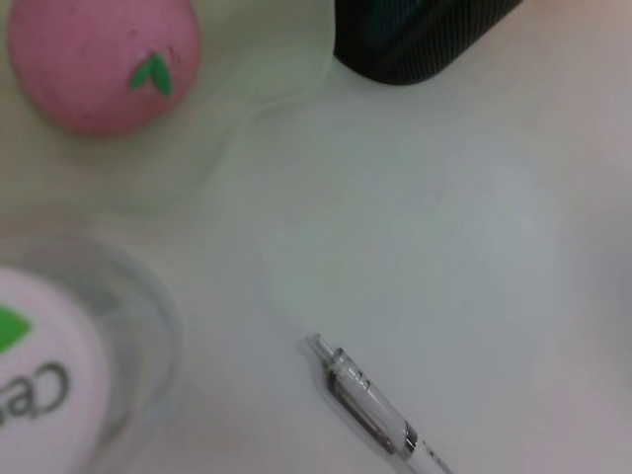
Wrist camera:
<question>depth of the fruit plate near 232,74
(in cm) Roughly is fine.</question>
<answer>24 centimetres</answer>
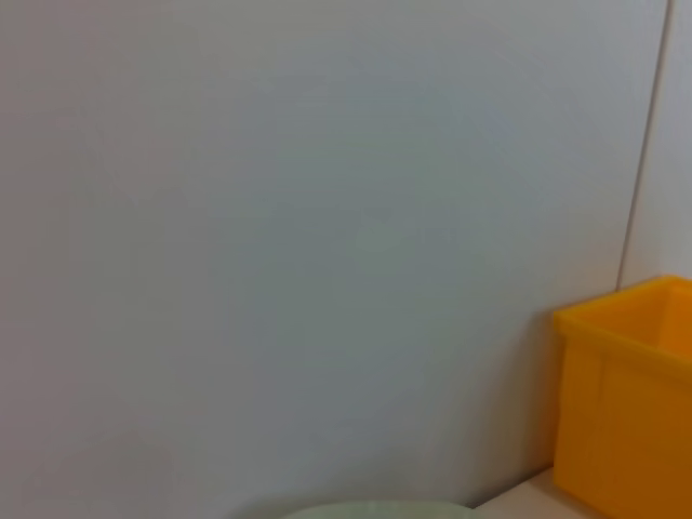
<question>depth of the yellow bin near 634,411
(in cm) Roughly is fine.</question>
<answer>37 centimetres</answer>
